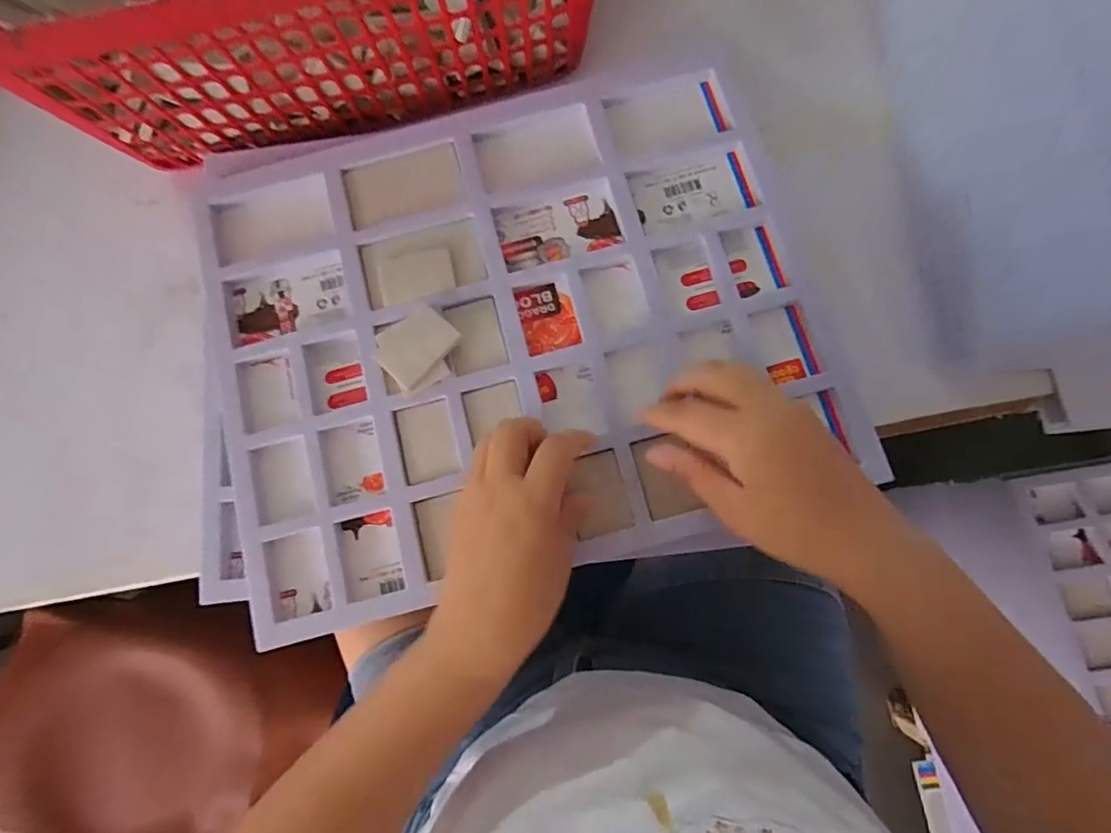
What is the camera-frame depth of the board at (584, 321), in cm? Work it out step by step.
Edge pixels: (202, 587), (879, 436)
Actual size parallel to the image plane ≈ 50.4 cm
Size in the image = √((879 - 202)² + (587 - 436)²) = 694 px
Focal length ≈ 530 px
Depth = focal length · actual size / size in the image = 530 · 50.4 / 694 = 38.5 cm
